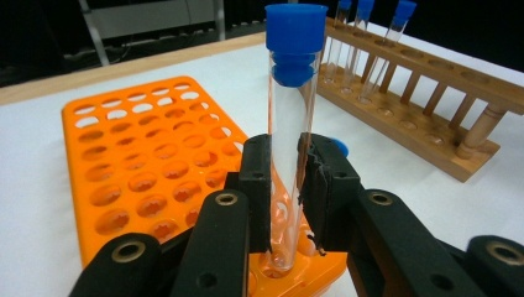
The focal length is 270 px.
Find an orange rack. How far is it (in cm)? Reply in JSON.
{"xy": [155, 140], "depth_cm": 21.0}
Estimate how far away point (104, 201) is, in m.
0.166
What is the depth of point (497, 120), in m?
0.225
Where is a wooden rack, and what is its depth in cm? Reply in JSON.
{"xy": [457, 149], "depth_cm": 26.2}
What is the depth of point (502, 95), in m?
0.208
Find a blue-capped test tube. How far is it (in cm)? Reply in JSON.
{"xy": [401, 17], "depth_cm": 26.1}
